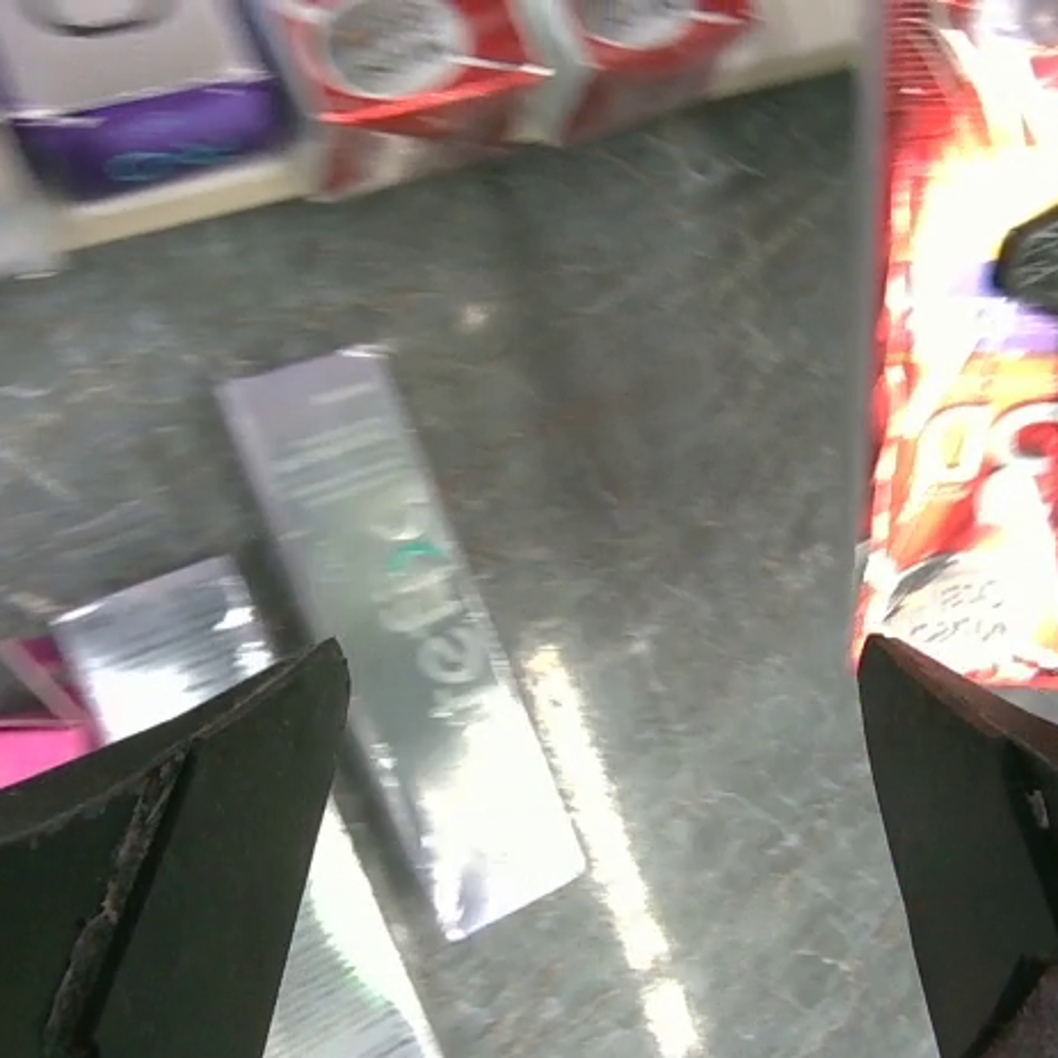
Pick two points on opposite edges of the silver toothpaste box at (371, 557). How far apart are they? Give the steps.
Physical span ≈ 16.8 cm
Edges: (294, 367), (515, 911)
Span in the image = √((515 - 294)² + (911 - 367)²) = 587 px
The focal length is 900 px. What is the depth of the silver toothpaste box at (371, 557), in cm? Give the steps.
Depth = focal length · physical span / span in the image = 900 · 16.8 / 587 = 25.8 cm
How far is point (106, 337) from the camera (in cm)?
26.9
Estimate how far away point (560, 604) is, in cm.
30.9
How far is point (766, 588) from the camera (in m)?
0.336
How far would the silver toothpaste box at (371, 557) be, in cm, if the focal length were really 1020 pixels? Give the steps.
Depth = focal length · physical span / span in the image = 1020 · 16.8 / 587 = 29.2 cm
